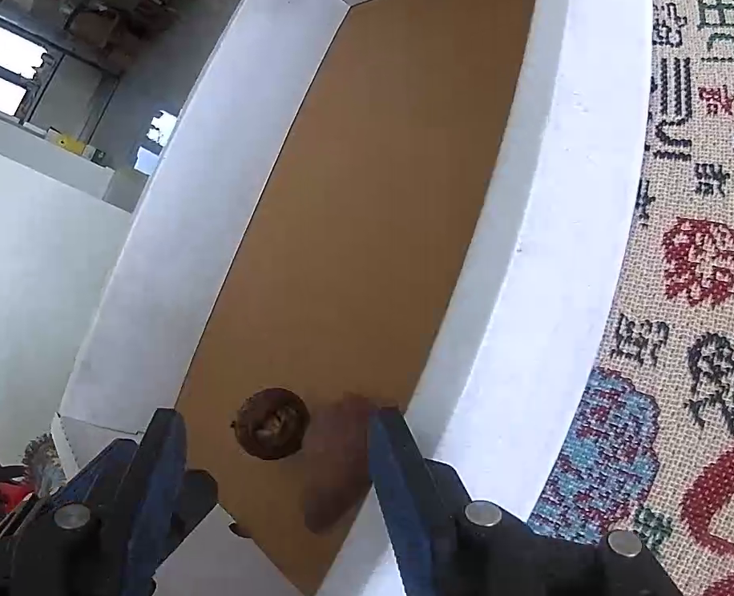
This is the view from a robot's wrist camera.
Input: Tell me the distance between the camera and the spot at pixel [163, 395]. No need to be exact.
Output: About 1 foot.
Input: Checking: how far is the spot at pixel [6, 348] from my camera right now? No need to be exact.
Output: About 5 feet.
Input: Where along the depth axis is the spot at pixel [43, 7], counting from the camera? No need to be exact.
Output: About 12 feet.
